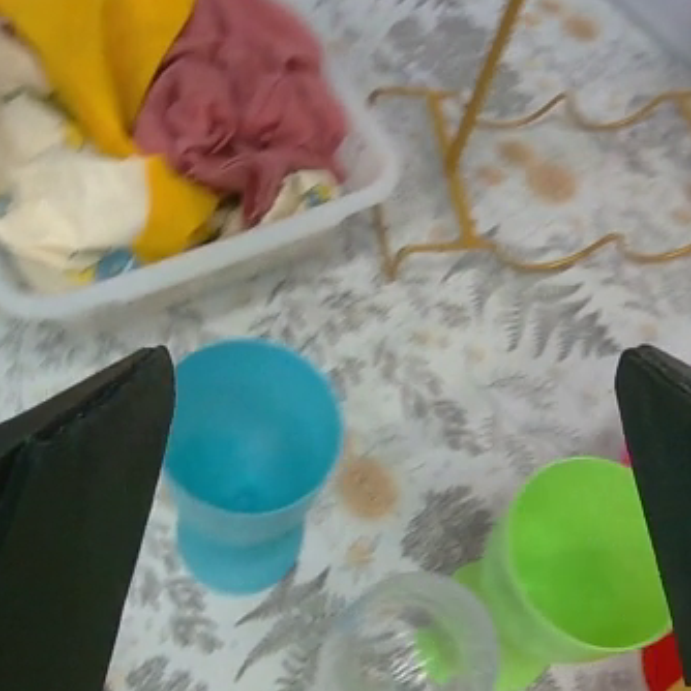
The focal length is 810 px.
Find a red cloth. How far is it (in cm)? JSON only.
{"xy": [238, 112], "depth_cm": 53.4}
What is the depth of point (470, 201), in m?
0.667
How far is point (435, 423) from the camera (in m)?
0.549
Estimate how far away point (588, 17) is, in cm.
83.9
